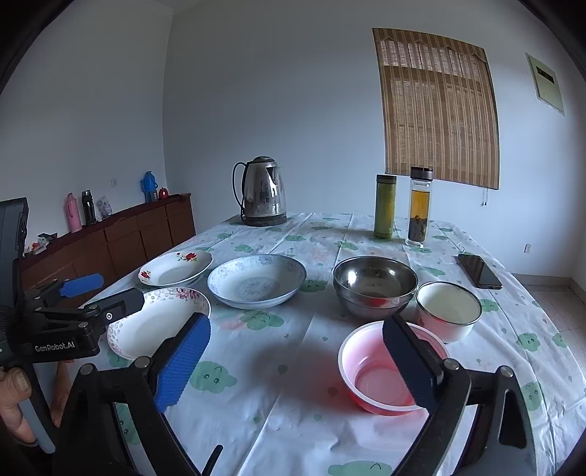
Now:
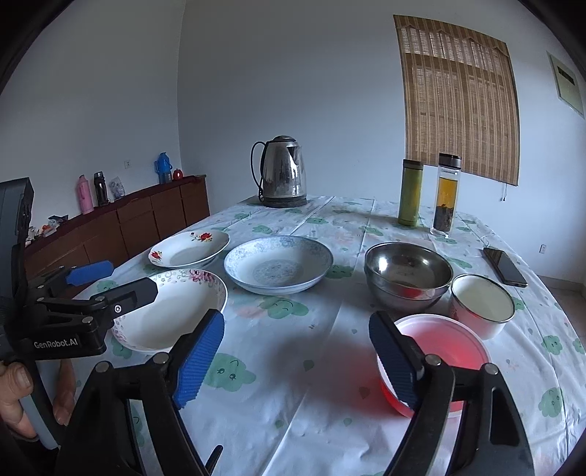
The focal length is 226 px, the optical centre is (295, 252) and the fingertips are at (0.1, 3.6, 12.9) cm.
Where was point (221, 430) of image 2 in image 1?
[207, 428]
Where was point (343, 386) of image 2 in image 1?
[314, 387]
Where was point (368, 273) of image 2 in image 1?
[337, 286]
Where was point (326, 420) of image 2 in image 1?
[298, 417]
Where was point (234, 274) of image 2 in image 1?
[217, 291]
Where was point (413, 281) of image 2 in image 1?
[381, 291]
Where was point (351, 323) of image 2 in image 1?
[322, 331]
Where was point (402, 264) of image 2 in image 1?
[370, 276]
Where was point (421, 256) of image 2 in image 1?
[387, 267]
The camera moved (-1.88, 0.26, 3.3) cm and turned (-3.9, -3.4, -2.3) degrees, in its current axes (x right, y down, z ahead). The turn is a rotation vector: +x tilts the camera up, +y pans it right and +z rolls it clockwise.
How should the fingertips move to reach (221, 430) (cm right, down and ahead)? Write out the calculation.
Match in image 1: (207, 428)
Lens distortion: too large to triangulate
Depth by eye ≈ 14.0 cm
Right of the camera ≈ -6.3 cm
Down from the camera ≈ 15.3 cm
From the fingertips = (right, down, depth) - fingertips = (-6.3, 15.3, 14.0) - (0.1, 3.6, 12.9) = (-6.4, 11.7, 1.1) cm
Would the fingertips close on that exact spot? no
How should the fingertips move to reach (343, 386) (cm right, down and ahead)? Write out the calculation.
Match in image 1: (314, 387)
Lens distortion: too large to triangulate
Depth by eye ≈ 18.3 cm
Right of the camera ≈ 4.6 cm
Down from the camera ≈ 12.8 cm
From the fingertips = (right, down, depth) - fingertips = (4.6, 12.8, 18.3) - (0.1, 3.6, 12.9) = (4.5, 9.2, 5.4) cm
Would the fingertips close on that exact spot? no
